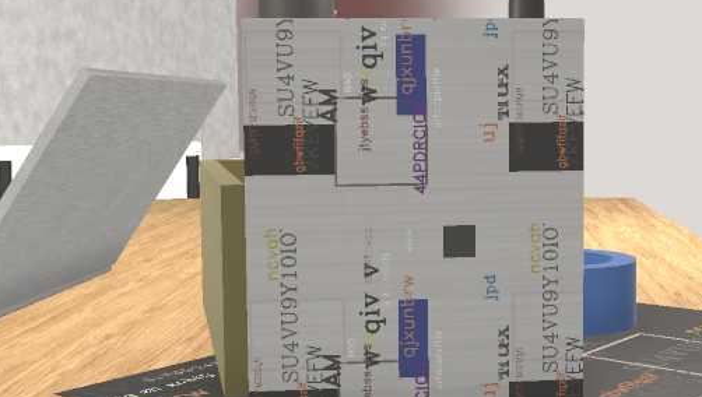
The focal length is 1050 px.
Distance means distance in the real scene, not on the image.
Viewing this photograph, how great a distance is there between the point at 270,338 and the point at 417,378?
77mm

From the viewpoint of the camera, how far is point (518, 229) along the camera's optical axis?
1.740 ft

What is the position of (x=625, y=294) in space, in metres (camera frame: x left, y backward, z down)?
(-0.198, -0.747, 0.069)

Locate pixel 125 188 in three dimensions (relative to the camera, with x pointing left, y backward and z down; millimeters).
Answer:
(200, -946, -9)

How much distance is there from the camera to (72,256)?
92.7cm

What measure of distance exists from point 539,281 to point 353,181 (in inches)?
4.27

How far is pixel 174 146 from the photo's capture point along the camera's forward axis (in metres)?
1.010

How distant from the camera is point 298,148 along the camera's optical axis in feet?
1.707

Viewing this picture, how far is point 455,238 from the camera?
0.529 metres

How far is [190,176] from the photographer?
2.271 m

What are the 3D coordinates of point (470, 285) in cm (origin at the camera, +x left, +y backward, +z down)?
(-6.1, -53.1, 4.4)

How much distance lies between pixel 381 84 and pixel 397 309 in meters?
0.113

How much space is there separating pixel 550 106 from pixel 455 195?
0.215 ft

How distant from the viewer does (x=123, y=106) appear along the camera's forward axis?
2.646 feet

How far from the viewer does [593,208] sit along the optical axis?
1639 mm

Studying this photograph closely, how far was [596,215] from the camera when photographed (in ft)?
5.034
